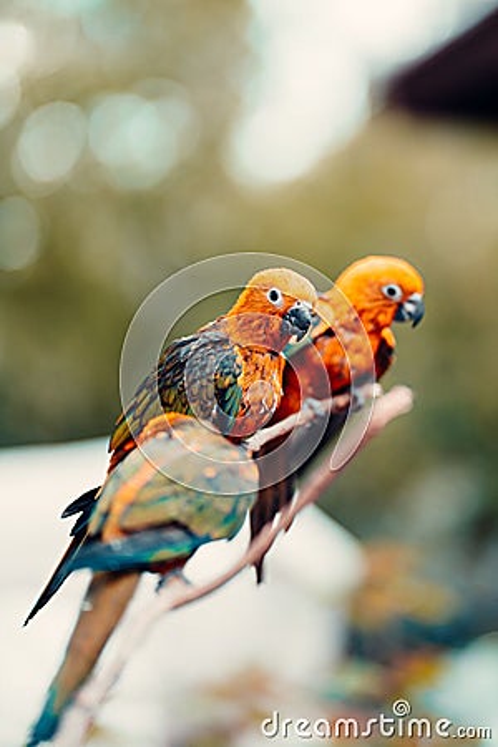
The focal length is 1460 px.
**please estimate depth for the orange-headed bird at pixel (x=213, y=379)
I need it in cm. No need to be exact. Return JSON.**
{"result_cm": 82}

